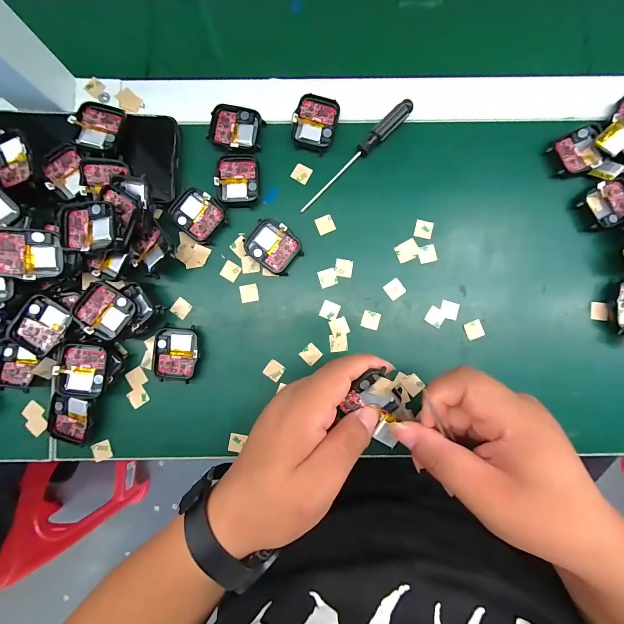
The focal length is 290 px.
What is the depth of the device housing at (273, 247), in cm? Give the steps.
Edges: (259, 221), (301, 254)
True span ≈ 4.7 cm
Span in the image = √((301 - 259)² + (254 - 221)²) = 53 px
Depth = focal length × true span / span in the image = 290 × 4.7 / 53 = 25.7 cm
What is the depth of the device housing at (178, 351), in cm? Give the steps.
Edges: (175, 327), (175, 379)
True span ≈ 4.5 cm
Span in the image = 379 - 327 = 52 px
Depth = focal length × true span / span in the image = 290 × 4.5 / 52 = 25.1 cm
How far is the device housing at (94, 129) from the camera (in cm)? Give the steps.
Edges: (68, 120), (119, 134)
True span ≈ 4.3 cm
Span in the image = √((119 - 68)² + (134 - 120)²) = 53 px
Depth = focal length × true span / span in the image = 290 × 4.3 / 53 = 23.5 cm
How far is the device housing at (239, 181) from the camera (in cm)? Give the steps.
Edges: (236, 154), (236, 207)
True span ≈ 4.6 cm
Span in the image = 207 - 154 = 53 px
Depth = focal length × true span / span in the image = 290 × 4.6 / 53 = 25.2 cm
